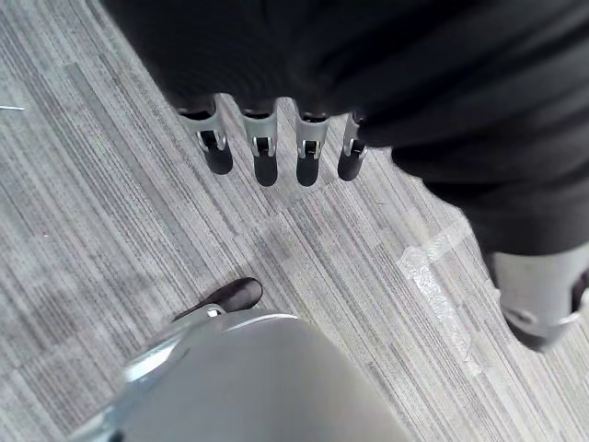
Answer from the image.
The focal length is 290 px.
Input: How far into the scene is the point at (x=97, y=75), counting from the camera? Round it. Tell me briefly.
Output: Around 24 in.
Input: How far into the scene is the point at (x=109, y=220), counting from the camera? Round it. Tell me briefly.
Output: Around 23 in.
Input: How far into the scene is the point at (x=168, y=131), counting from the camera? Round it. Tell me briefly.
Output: Around 25 in.
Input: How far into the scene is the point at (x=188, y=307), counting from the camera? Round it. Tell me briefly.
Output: Around 24 in.
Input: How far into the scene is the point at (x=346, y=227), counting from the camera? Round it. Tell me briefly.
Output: Around 27 in.
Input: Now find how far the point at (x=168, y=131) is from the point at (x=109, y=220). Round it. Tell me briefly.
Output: About 9 in, straight-line.
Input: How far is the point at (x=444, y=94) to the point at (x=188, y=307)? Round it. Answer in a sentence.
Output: It's about 25 in.
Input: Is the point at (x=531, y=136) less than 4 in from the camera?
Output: Yes
